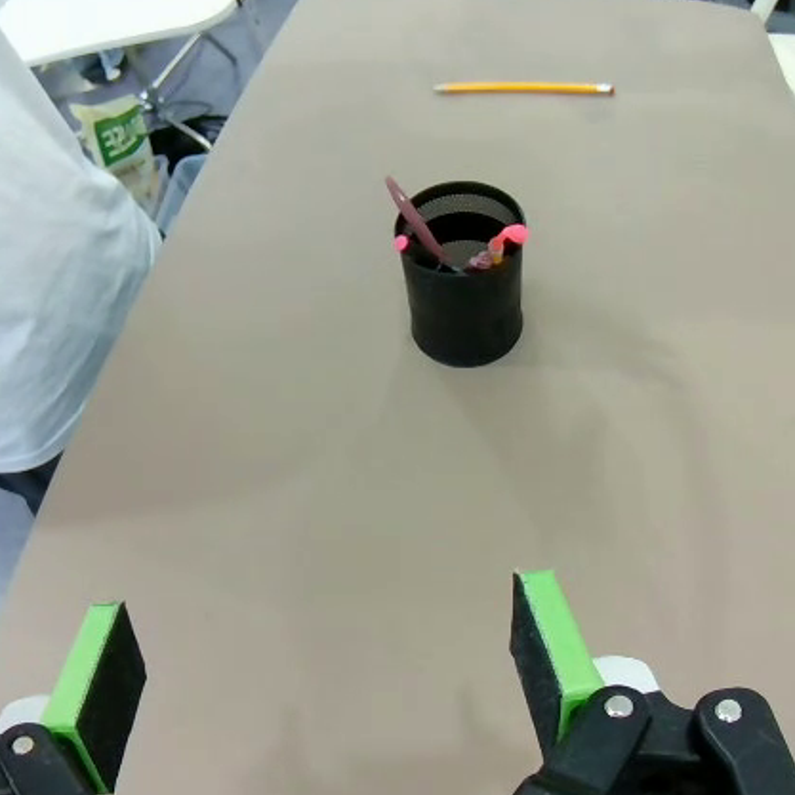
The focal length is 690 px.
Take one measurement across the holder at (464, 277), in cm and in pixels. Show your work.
True span ≈ 12.8 cm
Opposite edges: (459, 182), (459, 366)
Span in pixels = 366 - 182 = 184 px
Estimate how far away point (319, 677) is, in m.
0.40
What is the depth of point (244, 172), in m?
0.64
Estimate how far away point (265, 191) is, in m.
0.62
